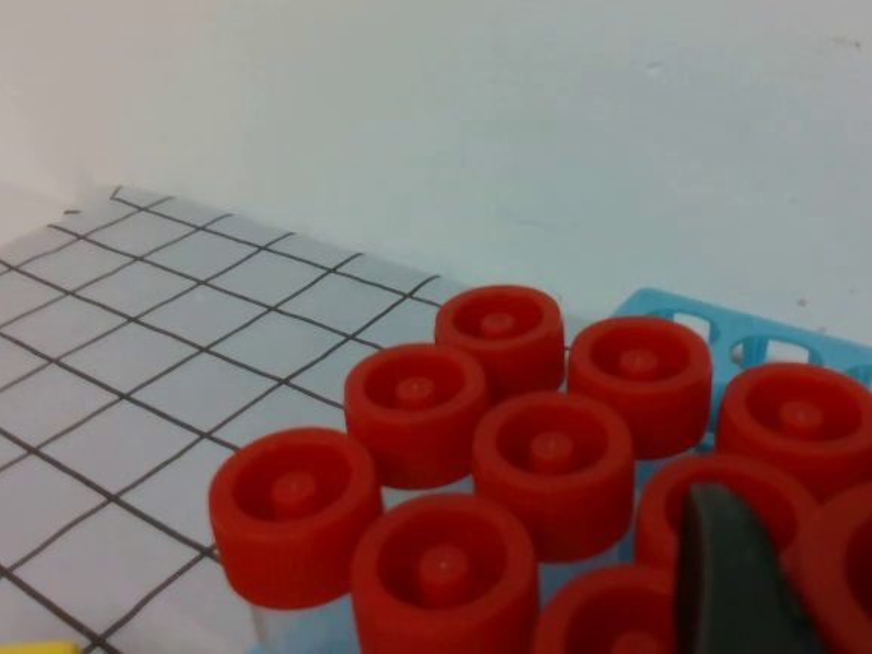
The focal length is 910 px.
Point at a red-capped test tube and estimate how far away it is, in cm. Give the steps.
Location: (417, 402)
Opposite edges: (352, 436), (487, 407)
Size in pixels = √((487 - 352)² + (436 - 407)²) = 138 px
True size ≈ 2.6 cm
Distance = focal length · true size / size in pixels = 910 · 2.6 / 138 = 17.1 cm
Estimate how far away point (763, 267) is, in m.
0.316
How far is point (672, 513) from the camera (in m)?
0.144
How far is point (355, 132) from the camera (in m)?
0.394
